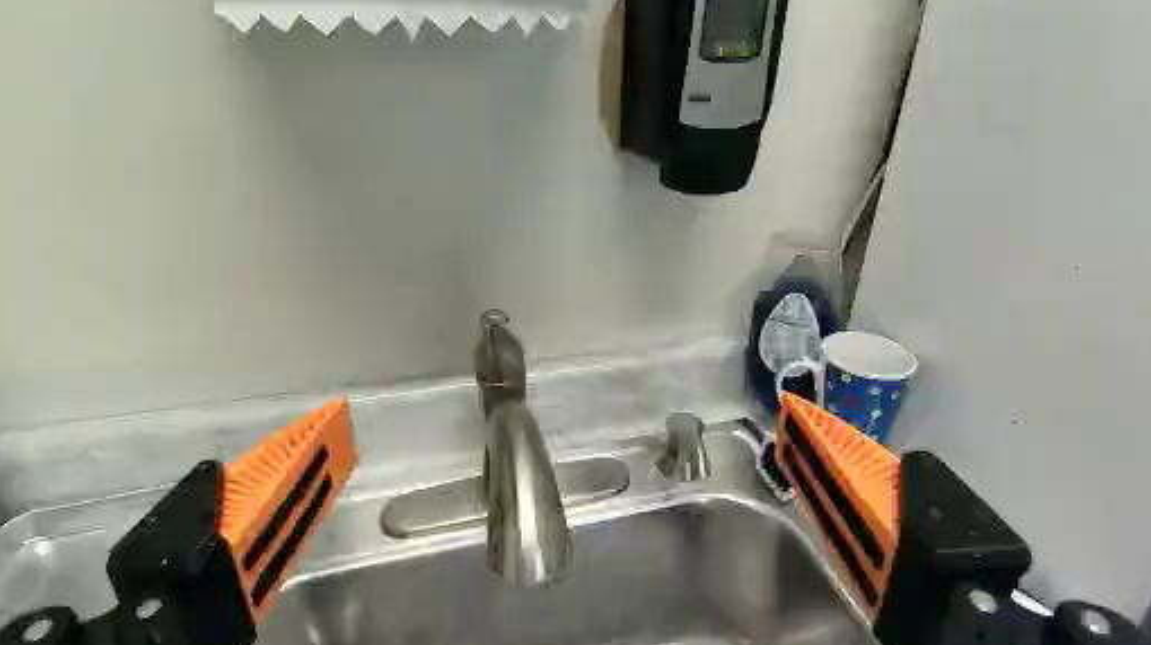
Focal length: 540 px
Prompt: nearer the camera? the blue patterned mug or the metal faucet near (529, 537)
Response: metal faucet

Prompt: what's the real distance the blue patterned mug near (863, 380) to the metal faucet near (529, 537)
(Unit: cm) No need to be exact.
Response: 38

